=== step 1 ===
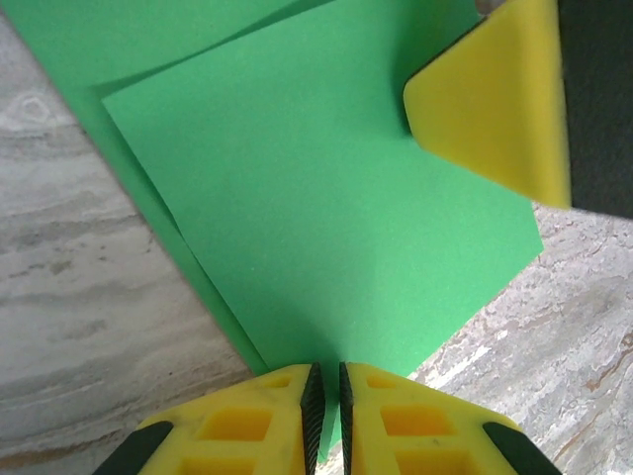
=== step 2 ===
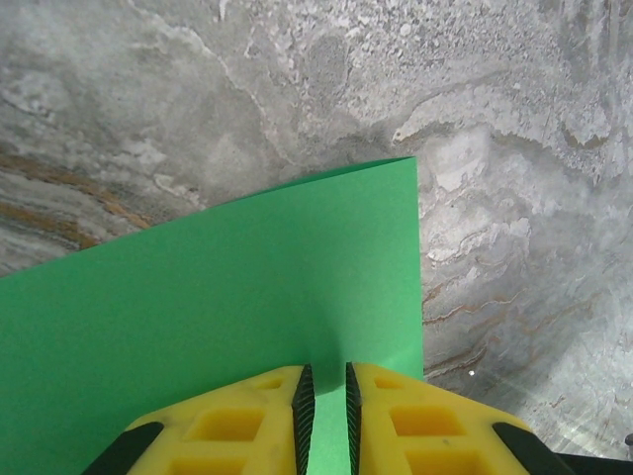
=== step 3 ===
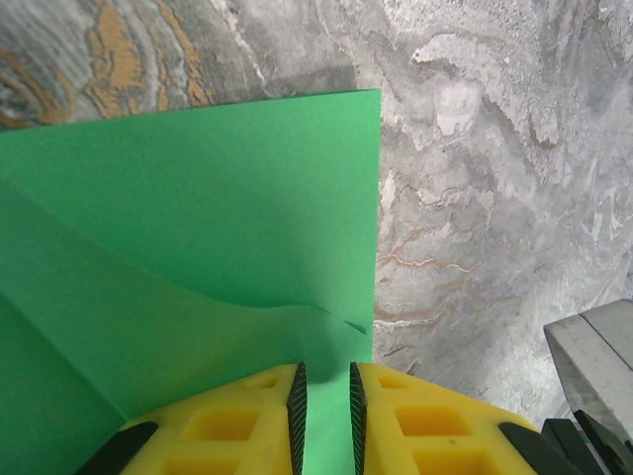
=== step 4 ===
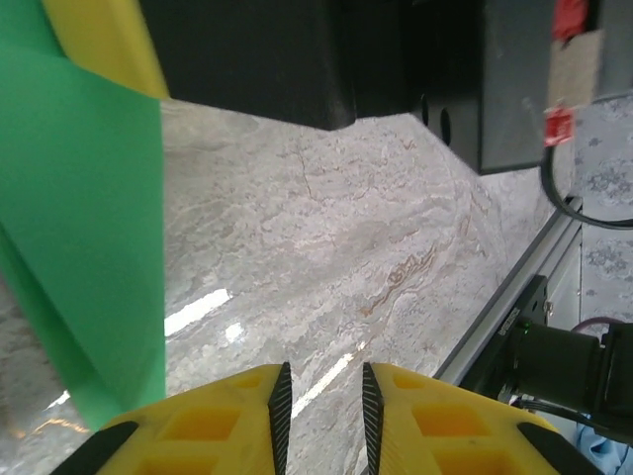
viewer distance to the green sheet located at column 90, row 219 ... 9.8cm
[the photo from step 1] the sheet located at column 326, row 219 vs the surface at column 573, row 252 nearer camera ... the sheet located at column 326, row 219
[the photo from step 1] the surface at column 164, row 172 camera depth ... 7.0cm
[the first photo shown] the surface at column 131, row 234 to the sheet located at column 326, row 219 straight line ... 3.9cm
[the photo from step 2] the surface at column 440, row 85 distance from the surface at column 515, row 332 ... 10.1cm
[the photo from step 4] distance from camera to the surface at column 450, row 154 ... 24.2cm
